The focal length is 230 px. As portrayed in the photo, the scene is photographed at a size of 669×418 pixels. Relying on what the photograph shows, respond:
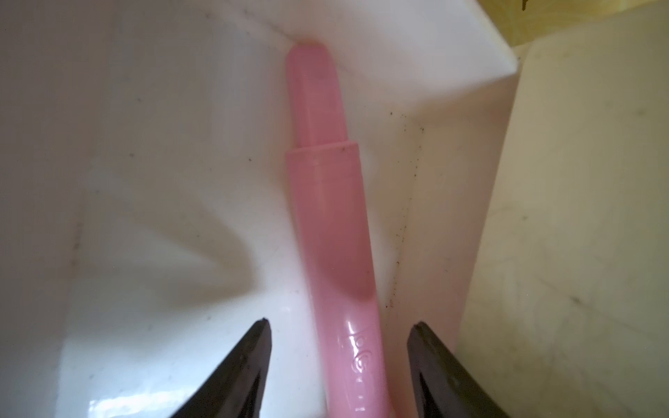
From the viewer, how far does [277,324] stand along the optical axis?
12.5cm

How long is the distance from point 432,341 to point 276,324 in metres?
0.080

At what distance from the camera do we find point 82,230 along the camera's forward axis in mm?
82

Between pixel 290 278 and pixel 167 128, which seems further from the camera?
pixel 290 278

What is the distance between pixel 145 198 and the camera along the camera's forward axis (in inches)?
3.52

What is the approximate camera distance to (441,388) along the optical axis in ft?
0.235

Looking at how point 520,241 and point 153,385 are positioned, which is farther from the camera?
point 153,385

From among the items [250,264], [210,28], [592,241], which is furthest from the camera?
[250,264]

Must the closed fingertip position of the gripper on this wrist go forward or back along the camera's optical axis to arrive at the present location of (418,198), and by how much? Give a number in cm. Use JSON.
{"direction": "forward", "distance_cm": 5.7}

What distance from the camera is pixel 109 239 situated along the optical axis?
8.7 cm

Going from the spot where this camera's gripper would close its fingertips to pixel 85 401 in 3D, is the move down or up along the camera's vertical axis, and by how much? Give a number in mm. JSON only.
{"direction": "down", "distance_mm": 20}

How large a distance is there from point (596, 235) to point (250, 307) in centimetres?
13.6

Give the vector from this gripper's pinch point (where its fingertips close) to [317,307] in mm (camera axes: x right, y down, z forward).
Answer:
(-9, -4, 15)

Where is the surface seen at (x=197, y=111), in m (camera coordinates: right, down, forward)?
(-0.055, -0.034, 0.092)

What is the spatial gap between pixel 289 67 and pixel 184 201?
0.071m

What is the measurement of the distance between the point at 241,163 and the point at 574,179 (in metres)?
0.124

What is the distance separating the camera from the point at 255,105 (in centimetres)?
10.4

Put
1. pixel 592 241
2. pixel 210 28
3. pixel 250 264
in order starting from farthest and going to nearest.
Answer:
1. pixel 250 264
2. pixel 210 28
3. pixel 592 241

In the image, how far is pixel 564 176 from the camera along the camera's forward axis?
0.077 meters

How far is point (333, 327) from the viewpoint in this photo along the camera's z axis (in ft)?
0.352

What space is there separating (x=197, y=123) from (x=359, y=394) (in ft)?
0.442

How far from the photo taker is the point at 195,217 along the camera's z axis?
0.101m

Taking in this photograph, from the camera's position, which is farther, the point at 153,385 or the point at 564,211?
the point at 153,385

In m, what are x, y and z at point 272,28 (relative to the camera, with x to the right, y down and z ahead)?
(-0.027, -0.069, 0.099)

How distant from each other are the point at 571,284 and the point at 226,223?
12.8 cm

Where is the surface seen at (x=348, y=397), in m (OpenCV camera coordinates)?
(0.006, 0.088, 0.112)

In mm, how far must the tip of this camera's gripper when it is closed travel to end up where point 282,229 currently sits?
53
